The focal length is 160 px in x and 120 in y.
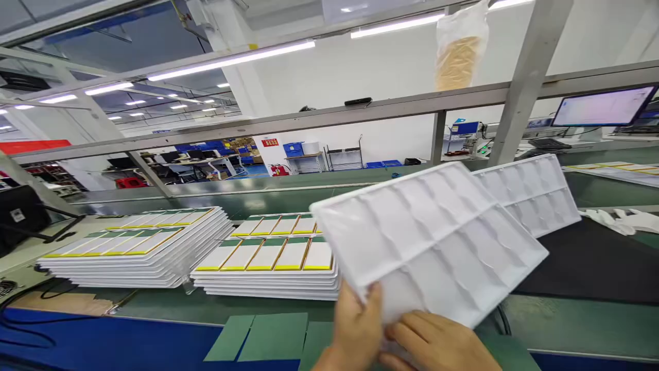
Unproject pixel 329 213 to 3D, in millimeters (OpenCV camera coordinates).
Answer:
(-9, 48, 207)

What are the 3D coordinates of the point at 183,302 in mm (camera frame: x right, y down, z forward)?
(-482, 489, 505)

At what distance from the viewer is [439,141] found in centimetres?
92.1

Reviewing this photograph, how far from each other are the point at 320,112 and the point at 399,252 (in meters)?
0.531

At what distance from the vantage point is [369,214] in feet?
0.753

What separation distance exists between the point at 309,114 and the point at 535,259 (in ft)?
2.289

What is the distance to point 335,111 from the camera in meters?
0.504

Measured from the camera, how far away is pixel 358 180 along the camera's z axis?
5.802 ft

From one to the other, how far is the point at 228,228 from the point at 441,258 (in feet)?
2.601

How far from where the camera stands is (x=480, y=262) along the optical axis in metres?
0.263

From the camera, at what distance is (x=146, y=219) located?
666 millimetres

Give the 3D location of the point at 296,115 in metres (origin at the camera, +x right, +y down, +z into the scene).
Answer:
(-0.131, -0.293, 0.516)

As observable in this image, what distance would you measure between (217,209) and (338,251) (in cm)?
69.7

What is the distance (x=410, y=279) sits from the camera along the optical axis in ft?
0.706

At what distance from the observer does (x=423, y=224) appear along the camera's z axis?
0.847ft

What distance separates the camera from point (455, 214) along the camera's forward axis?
0.293 meters
